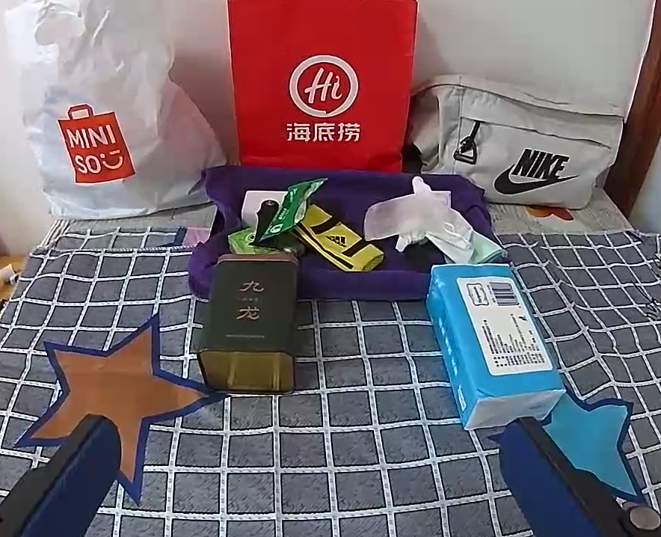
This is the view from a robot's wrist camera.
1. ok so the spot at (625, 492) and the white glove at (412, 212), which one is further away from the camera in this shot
The white glove at (412, 212)
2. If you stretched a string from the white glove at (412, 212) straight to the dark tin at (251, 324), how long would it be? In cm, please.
Approximately 26.2 cm
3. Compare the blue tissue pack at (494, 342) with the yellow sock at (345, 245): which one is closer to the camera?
The blue tissue pack
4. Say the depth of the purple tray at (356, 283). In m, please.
Approximately 0.474 m
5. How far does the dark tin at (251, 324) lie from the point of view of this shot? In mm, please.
Approximately 377 mm
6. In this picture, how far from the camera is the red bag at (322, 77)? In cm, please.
Approximately 54.1 cm
